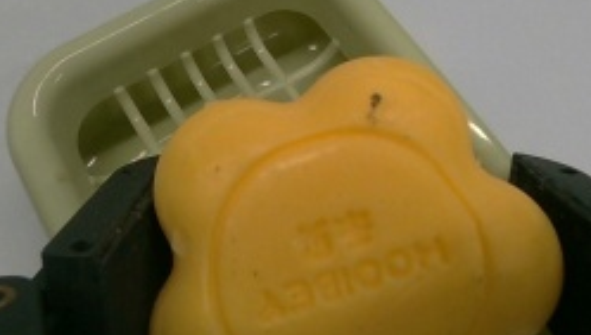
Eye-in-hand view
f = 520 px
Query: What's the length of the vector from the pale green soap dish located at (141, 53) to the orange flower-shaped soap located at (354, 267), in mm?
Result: approx 77 mm
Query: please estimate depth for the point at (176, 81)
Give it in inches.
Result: Close to 4.9 in.
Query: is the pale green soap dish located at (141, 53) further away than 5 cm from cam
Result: yes
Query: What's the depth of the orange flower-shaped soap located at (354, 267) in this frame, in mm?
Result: It's 65 mm away.
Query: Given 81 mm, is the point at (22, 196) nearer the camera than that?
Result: no
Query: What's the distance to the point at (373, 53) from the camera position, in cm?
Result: I'd say 11.9 cm.
